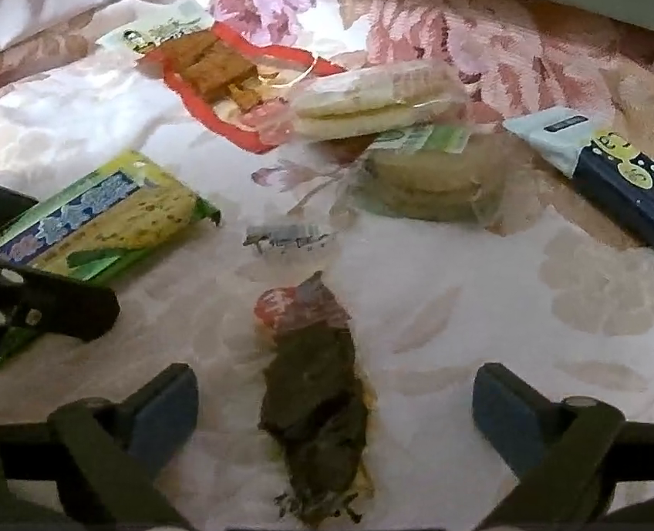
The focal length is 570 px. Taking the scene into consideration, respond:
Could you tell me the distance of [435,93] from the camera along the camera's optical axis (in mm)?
224

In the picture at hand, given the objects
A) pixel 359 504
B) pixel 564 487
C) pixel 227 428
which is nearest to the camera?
pixel 564 487

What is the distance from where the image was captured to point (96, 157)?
25.2 cm

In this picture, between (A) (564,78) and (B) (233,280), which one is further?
(A) (564,78)

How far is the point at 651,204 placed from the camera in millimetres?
192

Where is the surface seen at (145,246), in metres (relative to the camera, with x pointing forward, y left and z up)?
(0.196, 0.065, 0.006)

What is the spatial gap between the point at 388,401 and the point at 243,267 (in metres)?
0.07

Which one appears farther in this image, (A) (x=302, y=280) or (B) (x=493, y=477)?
(A) (x=302, y=280)

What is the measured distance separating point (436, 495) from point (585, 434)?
0.06 metres

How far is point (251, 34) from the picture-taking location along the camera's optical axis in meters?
0.35

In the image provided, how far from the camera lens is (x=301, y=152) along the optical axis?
254mm

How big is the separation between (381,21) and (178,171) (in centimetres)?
15.2

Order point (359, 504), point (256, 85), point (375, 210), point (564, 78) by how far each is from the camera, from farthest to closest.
point (256, 85) > point (564, 78) > point (375, 210) > point (359, 504)

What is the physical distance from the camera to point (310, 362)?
150mm

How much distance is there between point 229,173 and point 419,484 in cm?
16.0

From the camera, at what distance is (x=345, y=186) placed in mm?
236

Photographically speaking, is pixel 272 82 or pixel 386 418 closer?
pixel 386 418

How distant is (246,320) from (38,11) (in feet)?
0.96

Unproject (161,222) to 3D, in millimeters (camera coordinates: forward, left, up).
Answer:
(200, 60, 15)

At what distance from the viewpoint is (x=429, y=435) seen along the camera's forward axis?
150 millimetres

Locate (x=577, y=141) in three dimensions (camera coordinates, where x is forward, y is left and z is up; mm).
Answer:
(214, -102, 50)

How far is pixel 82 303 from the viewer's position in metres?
0.16

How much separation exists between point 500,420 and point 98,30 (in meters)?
0.39
